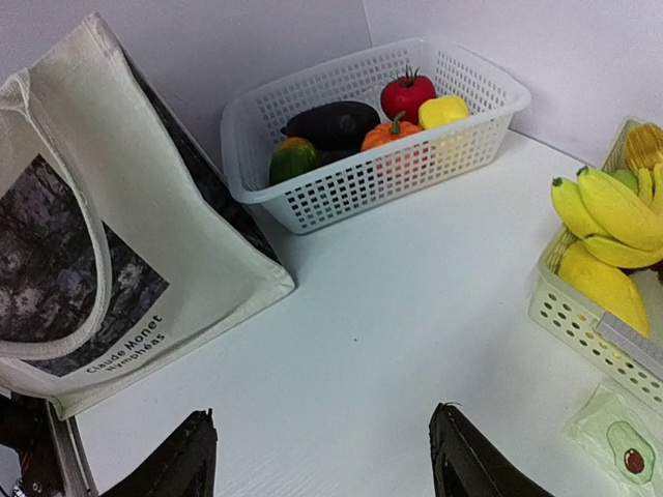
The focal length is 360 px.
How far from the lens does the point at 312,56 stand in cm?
53.2

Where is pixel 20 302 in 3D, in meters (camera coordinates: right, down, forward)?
(-0.229, 0.040, 0.199)

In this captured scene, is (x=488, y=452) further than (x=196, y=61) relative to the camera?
No

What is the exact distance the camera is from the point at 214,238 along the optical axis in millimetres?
301

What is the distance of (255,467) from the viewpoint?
266 millimetres

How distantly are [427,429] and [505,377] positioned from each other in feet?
0.258

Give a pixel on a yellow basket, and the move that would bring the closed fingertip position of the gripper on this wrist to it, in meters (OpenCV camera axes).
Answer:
[580,312], offset (0.190, -0.006, 0.120)

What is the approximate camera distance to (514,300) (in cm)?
30.1

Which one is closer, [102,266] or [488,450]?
[488,450]

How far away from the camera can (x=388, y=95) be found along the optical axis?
462 mm

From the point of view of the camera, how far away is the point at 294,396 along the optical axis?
0.302 m

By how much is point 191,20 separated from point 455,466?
0.523m

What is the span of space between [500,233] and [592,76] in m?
0.243

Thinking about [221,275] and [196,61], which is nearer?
[221,275]

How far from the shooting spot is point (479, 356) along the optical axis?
279mm

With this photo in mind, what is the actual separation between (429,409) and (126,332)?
276 millimetres

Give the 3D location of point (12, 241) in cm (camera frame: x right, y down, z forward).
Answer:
(-21.2, -0.5, 17.8)

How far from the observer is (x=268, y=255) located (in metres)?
0.377
